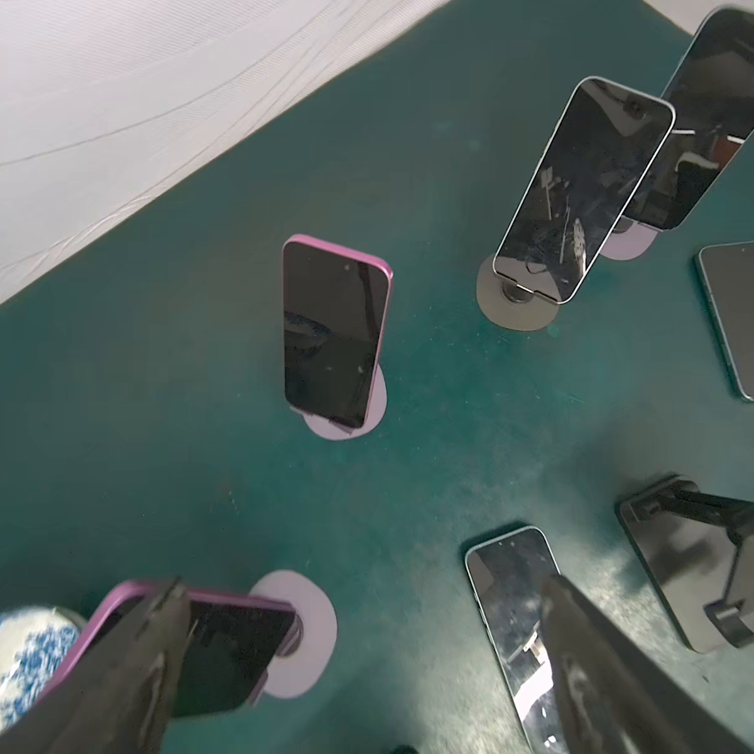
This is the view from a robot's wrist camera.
1. Determine if the end effector, advanced 10 cm along its pointing direction, would still be short of the black folding phone stand near (715, 545). Yes or no?
Yes.
2. Looking at the image, how far left or right of the fingertips is the black folding phone stand near (715, 545)? Use a full sentence.
The off-center distance of the black folding phone stand near (715, 545) from the gripper centerline is 28.9 cm to the right.
